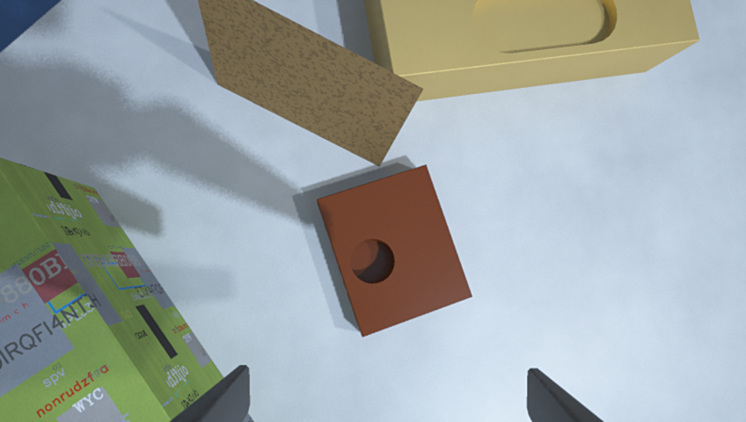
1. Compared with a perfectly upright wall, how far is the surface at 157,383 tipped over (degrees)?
0
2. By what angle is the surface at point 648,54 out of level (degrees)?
90
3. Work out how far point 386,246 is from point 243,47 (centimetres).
13
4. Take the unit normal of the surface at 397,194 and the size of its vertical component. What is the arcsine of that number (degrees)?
90
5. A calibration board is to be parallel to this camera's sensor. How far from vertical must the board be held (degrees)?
81
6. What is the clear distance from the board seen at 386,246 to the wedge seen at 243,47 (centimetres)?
1
